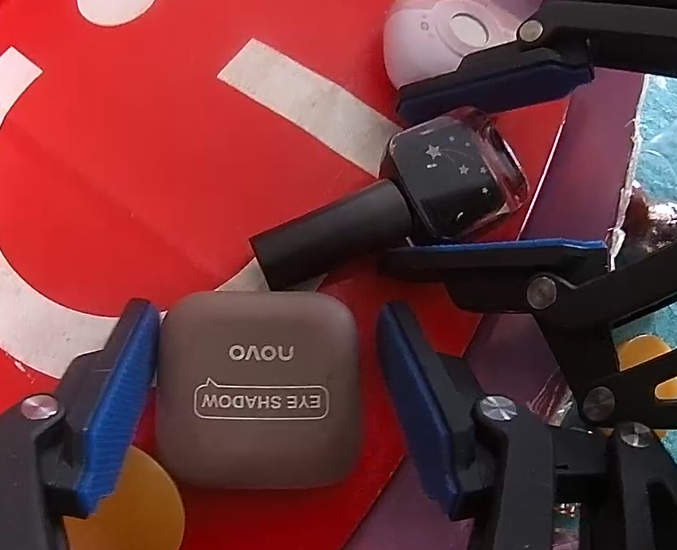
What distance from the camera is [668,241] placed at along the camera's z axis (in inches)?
5.69

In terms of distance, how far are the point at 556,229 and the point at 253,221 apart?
9.6 centimetres

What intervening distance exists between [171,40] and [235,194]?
2.51 inches

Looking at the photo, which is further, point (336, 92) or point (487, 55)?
point (336, 92)

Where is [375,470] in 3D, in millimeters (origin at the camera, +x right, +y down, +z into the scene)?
(11, 54, 127)

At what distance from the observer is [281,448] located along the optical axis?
108 mm

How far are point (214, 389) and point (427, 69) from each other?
11.0 centimetres

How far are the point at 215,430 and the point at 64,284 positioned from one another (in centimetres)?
6.2

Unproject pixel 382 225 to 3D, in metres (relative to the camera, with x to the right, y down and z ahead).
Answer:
(0.012, -0.013, 0.128)

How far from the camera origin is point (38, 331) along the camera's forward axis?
119 mm

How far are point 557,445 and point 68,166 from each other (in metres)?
0.15

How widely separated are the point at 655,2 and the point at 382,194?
9.7cm

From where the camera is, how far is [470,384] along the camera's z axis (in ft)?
0.30

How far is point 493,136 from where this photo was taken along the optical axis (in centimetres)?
13.3

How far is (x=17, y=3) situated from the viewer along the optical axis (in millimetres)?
135

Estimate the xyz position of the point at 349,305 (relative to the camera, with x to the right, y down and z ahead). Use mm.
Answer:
(3, 9, 139)

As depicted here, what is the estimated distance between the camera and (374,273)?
142 mm

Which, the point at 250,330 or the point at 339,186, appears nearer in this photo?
the point at 250,330

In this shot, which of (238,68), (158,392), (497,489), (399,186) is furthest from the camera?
(238,68)

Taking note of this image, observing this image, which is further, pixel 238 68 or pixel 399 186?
pixel 238 68

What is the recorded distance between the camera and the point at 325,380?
0.372 feet

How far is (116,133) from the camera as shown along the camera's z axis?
138mm

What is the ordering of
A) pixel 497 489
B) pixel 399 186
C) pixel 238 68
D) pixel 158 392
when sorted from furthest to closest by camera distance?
pixel 238 68 → pixel 399 186 → pixel 158 392 → pixel 497 489
